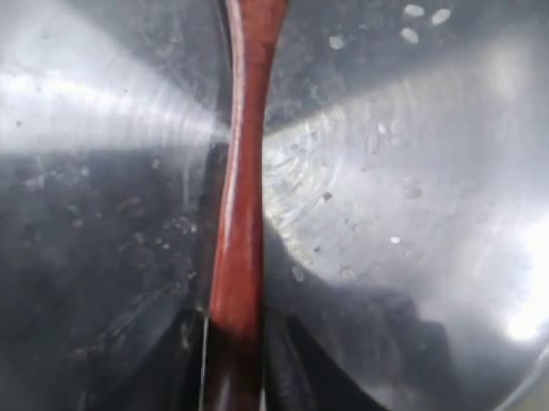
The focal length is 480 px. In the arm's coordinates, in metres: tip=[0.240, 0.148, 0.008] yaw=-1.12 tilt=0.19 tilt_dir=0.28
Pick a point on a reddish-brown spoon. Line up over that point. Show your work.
Reddish-brown spoon: at (233, 372)
Where the gripper would land: (237, 343)
Gap right in the picture: about -0.001 m
Gap up in the picture: about 0.000 m
Picture right, in the arm's axes = (cos(yaw), sin(yaw)) = (cos(-1.12), sin(-1.12)) = (0.436, -0.900)
Picture up, in the arm's axes = (-sin(yaw), cos(yaw)) = (0.900, 0.436)
Move = gap right * picture right + gap up * picture up = -0.001 * (0.436, -0.900) + 0.000 * (0.900, 0.436) = (0.000, 0.001) m
New position = tip + move = (0.240, 0.148) + (0.000, 0.001) = (0.240, 0.149) m
Length of the move = sqrt(0.000^2 + 0.001^2) = 0.001 m
Lined up already (within 0.02 m)? 0.001 < 0.02, so yes
